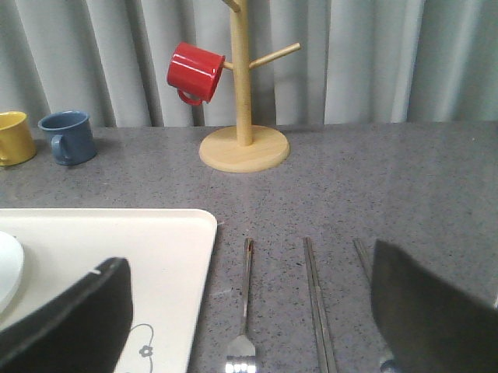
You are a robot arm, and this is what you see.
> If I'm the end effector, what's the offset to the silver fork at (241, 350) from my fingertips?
0.3 inches to the left, 7.2 inches down, 6.3 inches forward
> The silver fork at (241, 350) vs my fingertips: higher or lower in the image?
lower
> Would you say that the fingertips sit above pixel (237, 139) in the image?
no
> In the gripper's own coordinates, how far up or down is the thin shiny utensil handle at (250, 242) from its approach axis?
6.1 inches down
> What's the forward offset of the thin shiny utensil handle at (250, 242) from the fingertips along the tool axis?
11.4 inches
